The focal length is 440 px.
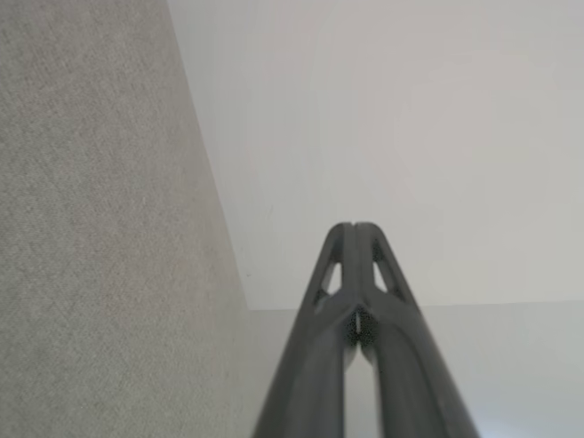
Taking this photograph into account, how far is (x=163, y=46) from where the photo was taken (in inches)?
13.62

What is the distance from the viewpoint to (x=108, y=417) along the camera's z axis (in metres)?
0.276

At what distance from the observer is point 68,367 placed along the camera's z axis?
0.238 metres

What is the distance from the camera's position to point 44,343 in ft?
0.731

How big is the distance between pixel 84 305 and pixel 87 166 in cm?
7.3

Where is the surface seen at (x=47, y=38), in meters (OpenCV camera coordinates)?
(-0.117, -0.087, 0.218)

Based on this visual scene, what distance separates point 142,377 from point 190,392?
10.0 centimetres

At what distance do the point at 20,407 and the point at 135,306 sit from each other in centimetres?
9.4

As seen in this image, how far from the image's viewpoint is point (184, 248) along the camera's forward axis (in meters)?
0.381

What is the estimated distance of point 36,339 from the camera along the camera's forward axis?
0.216 m

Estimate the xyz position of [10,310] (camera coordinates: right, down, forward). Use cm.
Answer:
(-11.5, 3.7, 20.1)

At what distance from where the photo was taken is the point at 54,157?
0.736 feet

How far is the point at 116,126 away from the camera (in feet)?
0.908

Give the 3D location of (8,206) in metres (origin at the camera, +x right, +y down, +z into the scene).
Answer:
(-0.116, -0.006, 0.198)

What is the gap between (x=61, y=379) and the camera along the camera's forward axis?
0.772 feet

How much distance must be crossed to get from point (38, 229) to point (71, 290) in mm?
39
